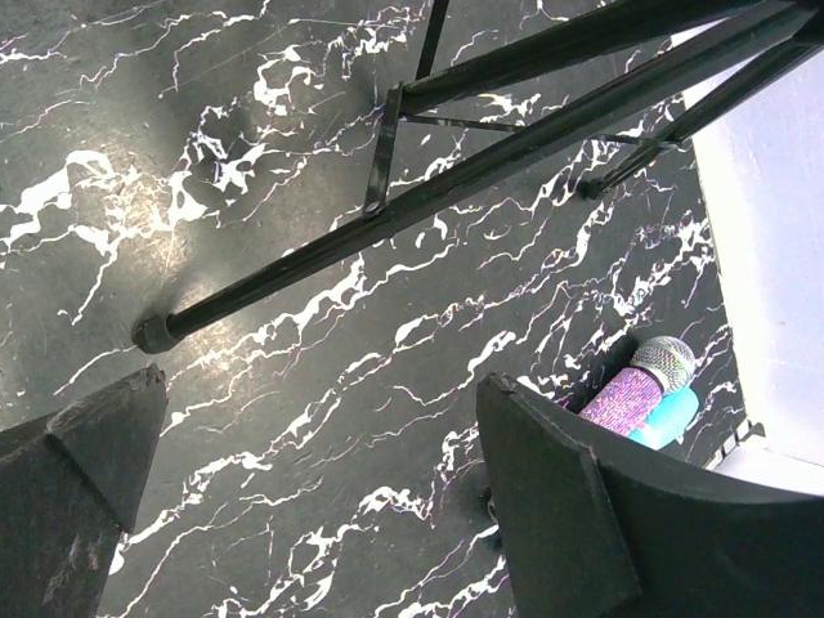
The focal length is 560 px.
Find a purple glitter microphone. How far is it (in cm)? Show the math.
Position in the image: (657, 376)
Opposite edges: (622, 369), (657, 404)
Size in pixels = √((657 - 622)² + (404 - 369)²) = 49 px
Real size ≈ 4.1 cm
Depth = focal length × real size / size in pixels = 560 × 4.1 / 49 = 46.9 cm
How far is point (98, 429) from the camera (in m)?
0.108
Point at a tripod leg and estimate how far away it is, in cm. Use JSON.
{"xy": [737, 89], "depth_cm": 24.5}
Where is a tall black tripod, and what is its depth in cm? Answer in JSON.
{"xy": [771, 31], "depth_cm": 15.3}
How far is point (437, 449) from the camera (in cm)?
42.9
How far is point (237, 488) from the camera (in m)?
0.354
